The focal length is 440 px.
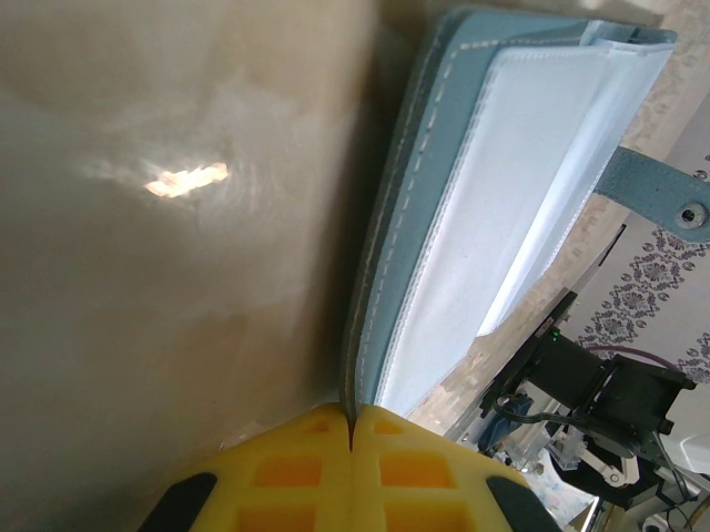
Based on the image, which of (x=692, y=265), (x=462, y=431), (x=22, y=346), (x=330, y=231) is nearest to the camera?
(x=22, y=346)

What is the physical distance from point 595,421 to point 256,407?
1.465ft

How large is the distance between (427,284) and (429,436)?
28 mm

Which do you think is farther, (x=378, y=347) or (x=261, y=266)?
(x=378, y=347)

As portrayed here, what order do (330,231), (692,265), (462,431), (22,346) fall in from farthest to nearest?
1. (692,265)
2. (462,431)
3. (330,231)
4. (22,346)

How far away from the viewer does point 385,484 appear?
2.43 inches

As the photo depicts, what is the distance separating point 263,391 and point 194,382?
19 millimetres

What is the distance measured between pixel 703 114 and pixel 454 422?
51.9cm

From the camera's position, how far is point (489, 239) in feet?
0.34

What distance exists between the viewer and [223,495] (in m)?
0.06

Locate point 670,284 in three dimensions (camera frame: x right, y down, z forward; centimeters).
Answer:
(48.5, 2.2, 64.9)

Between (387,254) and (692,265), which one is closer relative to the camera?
(387,254)

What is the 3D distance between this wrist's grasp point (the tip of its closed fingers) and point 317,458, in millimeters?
25

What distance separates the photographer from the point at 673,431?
373 millimetres

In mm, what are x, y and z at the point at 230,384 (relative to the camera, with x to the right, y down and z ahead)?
(-18, 18, 67)

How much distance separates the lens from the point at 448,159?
2.48 inches

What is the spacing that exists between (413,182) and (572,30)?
0.151 feet

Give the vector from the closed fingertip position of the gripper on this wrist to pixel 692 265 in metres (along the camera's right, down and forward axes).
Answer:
(0.495, -0.040, 0.526)

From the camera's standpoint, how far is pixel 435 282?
0.09 m

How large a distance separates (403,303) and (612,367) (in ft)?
1.50

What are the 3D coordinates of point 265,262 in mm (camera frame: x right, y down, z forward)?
(-11, -1, 58)

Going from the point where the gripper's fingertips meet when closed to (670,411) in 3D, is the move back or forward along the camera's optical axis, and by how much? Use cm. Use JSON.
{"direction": "forward", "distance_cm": 28.8}

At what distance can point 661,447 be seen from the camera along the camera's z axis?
0.38 meters

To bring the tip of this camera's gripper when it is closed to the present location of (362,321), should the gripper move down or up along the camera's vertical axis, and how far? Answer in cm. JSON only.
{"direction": "up", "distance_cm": 2.5}

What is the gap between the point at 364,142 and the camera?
6.0 cm

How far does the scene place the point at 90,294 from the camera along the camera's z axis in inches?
1.61
